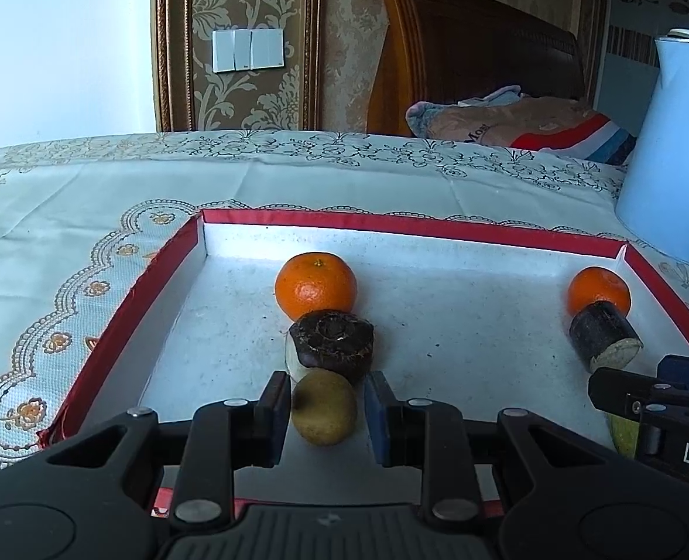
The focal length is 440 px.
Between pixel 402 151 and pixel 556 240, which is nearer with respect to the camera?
pixel 556 240

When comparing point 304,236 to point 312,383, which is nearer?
point 312,383

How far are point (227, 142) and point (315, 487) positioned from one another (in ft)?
1.529

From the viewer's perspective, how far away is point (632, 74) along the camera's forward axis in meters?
2.659

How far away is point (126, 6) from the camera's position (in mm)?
617

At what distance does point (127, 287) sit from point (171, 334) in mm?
62

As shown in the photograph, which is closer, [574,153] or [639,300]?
[639,300]

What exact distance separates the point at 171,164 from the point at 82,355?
0.291 m

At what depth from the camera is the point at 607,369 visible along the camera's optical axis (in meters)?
0.164

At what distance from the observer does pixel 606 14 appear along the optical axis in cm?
256.2

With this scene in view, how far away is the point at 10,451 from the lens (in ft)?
0.475

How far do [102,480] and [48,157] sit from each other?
1.935ft

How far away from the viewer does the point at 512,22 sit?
58.07 inches

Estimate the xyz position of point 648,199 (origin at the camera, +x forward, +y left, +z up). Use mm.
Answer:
(367, -315, 82)

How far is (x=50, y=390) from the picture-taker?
17.9 centimetres

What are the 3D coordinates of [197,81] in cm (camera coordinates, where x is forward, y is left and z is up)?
(77.4, 28.9, 39.5)

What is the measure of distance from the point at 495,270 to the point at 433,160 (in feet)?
0.821

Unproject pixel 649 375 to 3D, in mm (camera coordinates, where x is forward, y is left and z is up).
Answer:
(214, -185, -57)

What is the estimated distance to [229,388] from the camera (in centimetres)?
19.6

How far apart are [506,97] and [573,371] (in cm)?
145.1

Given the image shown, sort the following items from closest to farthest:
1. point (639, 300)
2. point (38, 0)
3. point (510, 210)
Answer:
point (639, 300), point (510, 210), point (38, 0)

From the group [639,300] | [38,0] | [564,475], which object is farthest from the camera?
[38,0]

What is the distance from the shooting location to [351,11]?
1.011 m
